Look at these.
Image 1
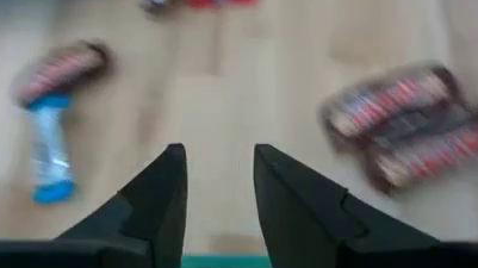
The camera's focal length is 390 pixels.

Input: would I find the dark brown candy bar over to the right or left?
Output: Right
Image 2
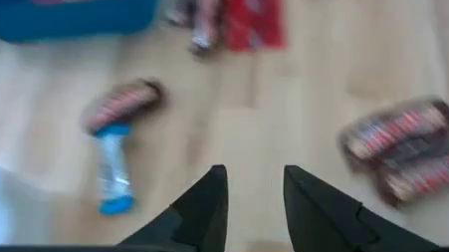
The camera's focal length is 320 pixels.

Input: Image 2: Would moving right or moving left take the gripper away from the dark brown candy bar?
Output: Left
